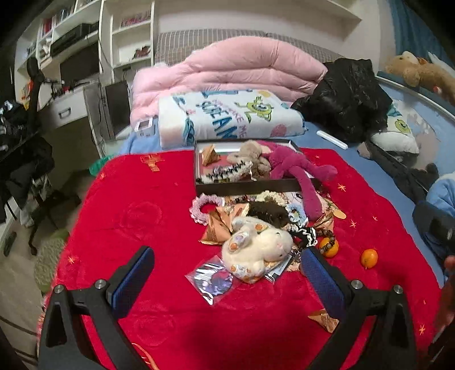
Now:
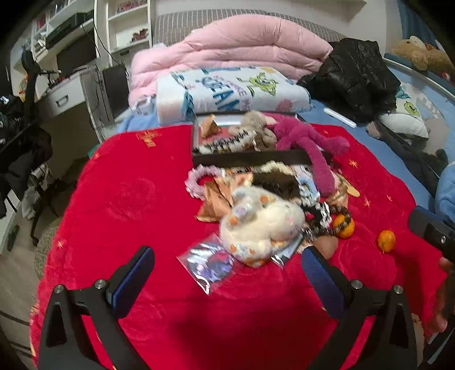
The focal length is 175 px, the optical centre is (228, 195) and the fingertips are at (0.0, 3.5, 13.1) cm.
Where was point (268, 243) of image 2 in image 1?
[262, 263]
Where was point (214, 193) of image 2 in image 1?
[216, 221]
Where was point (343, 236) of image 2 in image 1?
[328, 256]
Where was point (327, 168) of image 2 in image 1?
[315, 195]
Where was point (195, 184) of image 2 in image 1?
[198, 211]
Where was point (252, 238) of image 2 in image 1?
[249, 260]
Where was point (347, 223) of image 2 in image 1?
[331, 245]
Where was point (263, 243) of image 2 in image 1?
[258, 263]
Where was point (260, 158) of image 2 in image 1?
[256, 186]
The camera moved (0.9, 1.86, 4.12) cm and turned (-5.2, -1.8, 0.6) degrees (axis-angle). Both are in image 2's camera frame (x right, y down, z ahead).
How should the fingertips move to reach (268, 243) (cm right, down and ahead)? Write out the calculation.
Same point in image 1: (262, 263)
Lens distortion: small
Corrected for the turn = (262, 263) rotated by (5.2, 1.8, -0.6) degrees = (267, 245)
Disparity in y = 245 - 243 = 2 px, too small to triangulate
Depth ≈ 19.5 cm
Right of the camera ≈ 4.7 cm
Down from the camera ≈ 5.6 cm
Offset = (right, down, depth) - fingertips = (4.7, 5.6, 19.5) - (0.0, 3.5, 13.1) = (4.7, 2.1, 6.4) cm
Would the fingertips close on that exact spot? no
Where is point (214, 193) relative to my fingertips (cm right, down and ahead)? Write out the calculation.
Same point in image 1: (216, 221)
Lens distortion: small
Corrected for the turn = (216, 221) rotated by (5.2, 1.8, -0.6) degrees = (222, 205)
Disparity in y = 205 - 193 = 12 px
Pixels from centre = 205 - 195 = 10 px
Depth = (focal length × move down - pixels from centre × move ahead) / disparity = (175 × 1.86 - 10 × 4.12) / 12 = (325.5 - 41.2) / 12 = 284.3 / 12 = 23.7 cm
Right of the camera = (x - centre x) × depth / focal length = (214 - 228) × 23.7 / 175 = -1.9 cm
Down from the camera = (y - centre y) × depth / focal length = (193 - 195) × 23.7 / 175 = -0.3 cm
Offset = (right, down, depth) - fingertips = (-1.9, -0.3, 23.7) - (0.0, 3.5, 13.1) = (-1.9, -3.8, 10.6) cm
Would the fingertips close on that exact spot? no
